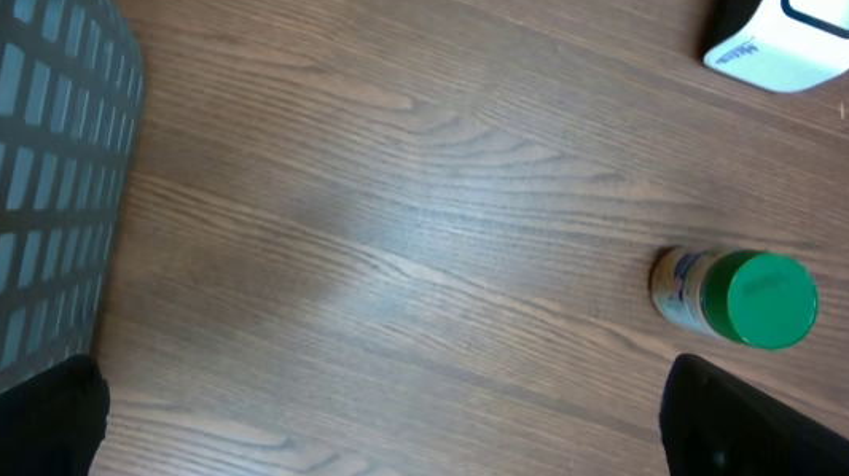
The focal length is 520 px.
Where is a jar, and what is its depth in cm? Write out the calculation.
Pixel: (736, 295)
Endpoints: (725, 338), (743, 251)
Span in the image = sqrt((743 - 725)^2 + (338 - 251)^2) = 89 px
Actual span ≈ 6.1 cm
Distance from the camera = focal length * actual span / span in the image = 520 * 6.1 / 89 = 35.6 cm
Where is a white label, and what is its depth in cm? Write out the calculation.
Pixel: (680, 271)
Endpoints: (683, 325), (689, 252)
Span in the image = sqrt((689 - 683)^2 + (325 - 252)^2) = 73 px
Actual span ≈ 5.6 cm
Distance from the camera = focal length * actual span / span in the image = 520 * 5.6 / 73 = 39.9 cm
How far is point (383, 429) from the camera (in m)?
0.41
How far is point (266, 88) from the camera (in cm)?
40.6
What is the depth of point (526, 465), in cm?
41.4
